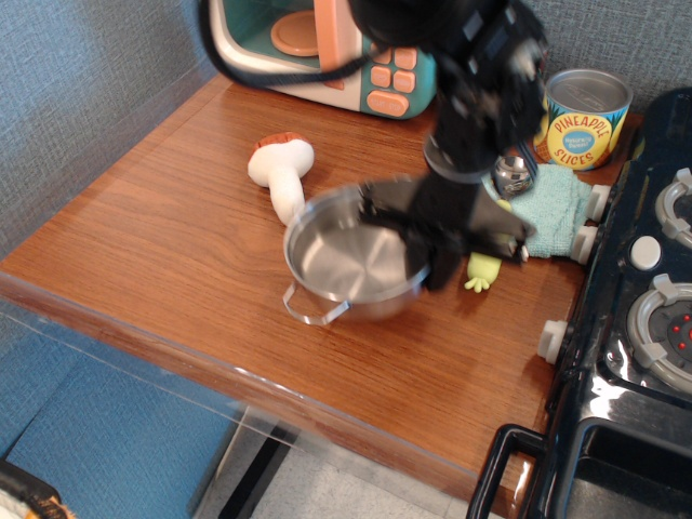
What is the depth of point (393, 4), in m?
0.207
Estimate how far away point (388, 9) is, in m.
0.218
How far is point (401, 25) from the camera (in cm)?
21.6
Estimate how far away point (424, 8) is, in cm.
21.1
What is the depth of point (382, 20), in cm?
21.9
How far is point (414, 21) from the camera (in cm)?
21.5
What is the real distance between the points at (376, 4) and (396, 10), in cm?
0.9
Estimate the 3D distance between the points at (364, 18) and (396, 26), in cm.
1.3
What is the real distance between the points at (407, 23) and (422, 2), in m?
0.008
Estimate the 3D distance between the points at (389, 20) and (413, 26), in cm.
0.8
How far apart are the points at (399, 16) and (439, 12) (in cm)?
1.3
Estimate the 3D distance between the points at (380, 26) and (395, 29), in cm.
0.5
